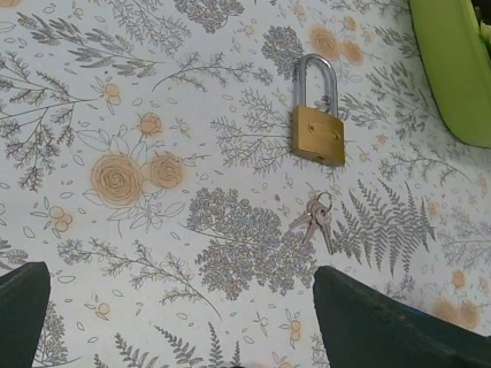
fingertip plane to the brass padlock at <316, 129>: 25 centimetres
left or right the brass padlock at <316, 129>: right
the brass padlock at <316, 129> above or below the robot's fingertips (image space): above
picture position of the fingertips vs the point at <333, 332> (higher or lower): higher
